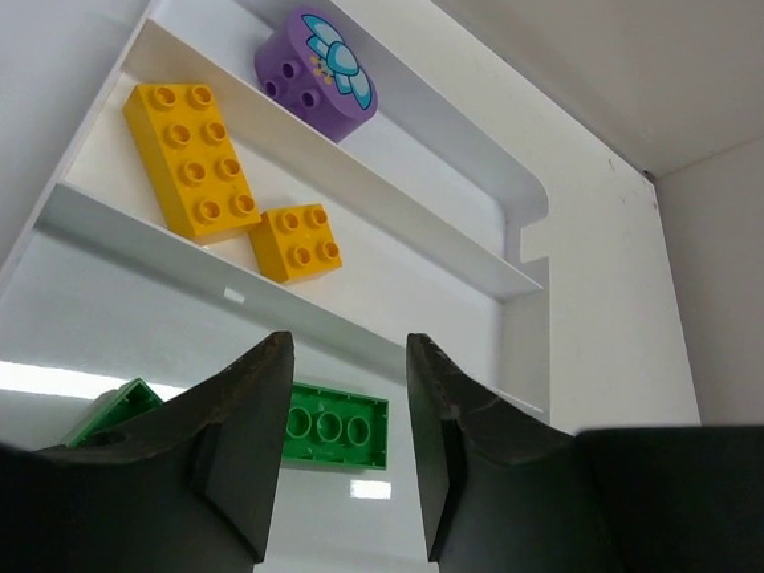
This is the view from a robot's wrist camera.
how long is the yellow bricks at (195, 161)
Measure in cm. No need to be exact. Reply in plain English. Around 6 cm, longest side.
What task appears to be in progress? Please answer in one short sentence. The gripper appears to be sorting toy bricks by colour into compartments.
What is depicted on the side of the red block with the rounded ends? The block is purple; it shows a blue winged insect.
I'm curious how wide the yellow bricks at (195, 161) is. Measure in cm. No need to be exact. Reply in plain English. Best guess: 4 cm.
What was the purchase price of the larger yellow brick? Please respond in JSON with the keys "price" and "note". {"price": null, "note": "The price cannot be determined from the photo."}
